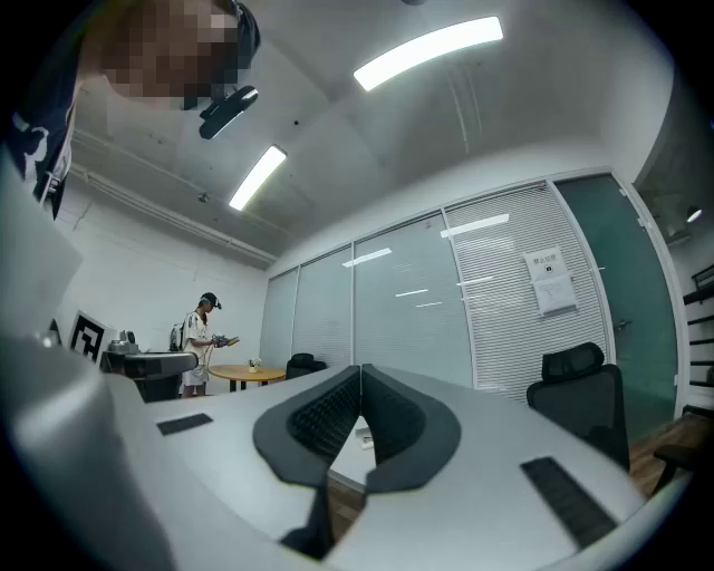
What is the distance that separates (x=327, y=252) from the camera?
2.272 m

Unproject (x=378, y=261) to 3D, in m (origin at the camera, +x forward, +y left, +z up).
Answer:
(1.762, -0.202, 0.232)

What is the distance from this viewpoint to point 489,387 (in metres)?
0.889

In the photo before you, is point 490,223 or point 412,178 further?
point 412,178

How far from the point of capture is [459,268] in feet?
4.110

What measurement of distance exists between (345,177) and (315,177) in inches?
19.28

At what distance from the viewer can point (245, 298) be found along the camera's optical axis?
2.887 metres

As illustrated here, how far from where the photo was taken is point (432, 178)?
1620mm

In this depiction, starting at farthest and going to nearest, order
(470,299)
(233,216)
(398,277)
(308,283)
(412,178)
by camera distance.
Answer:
(233,216), (308,283), (412,178), (398,277), (470,299)

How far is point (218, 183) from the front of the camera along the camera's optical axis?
227.0 centimetres

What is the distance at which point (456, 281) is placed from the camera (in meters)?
1.247

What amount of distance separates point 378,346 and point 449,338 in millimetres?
625

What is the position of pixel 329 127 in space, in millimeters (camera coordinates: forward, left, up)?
(1713, 388, 2025)

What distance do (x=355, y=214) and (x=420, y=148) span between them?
4.138ft

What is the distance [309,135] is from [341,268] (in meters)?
1.882

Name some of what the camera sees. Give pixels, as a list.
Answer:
- person [202, 340]

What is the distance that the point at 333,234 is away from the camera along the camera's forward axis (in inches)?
92.60

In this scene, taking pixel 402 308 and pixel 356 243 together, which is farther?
pixel 356 243
